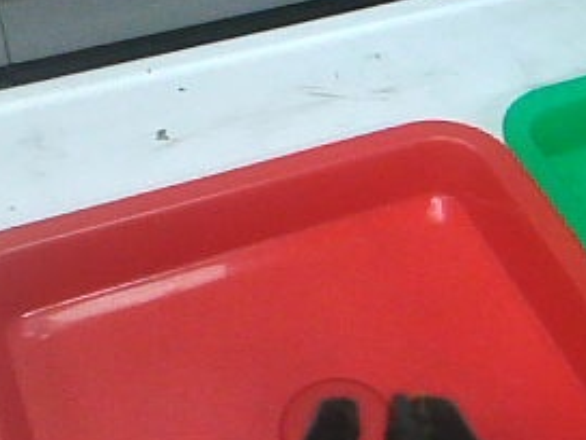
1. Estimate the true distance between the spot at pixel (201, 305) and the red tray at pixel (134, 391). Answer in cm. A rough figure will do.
5
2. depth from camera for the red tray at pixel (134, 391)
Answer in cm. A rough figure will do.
44
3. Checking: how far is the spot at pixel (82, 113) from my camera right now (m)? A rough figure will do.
0.55
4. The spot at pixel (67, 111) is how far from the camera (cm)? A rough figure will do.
56
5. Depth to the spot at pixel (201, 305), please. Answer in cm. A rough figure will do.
47
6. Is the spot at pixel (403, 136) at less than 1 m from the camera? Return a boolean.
true
